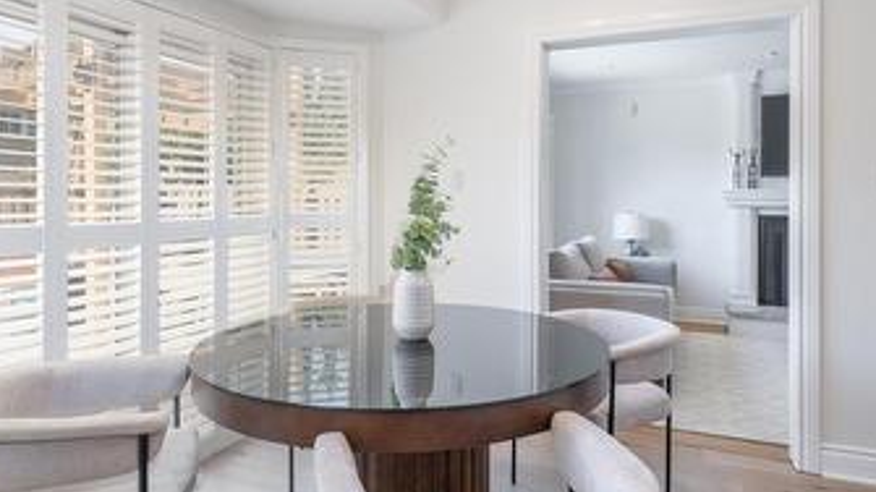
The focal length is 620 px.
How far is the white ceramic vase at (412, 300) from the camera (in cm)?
193.9
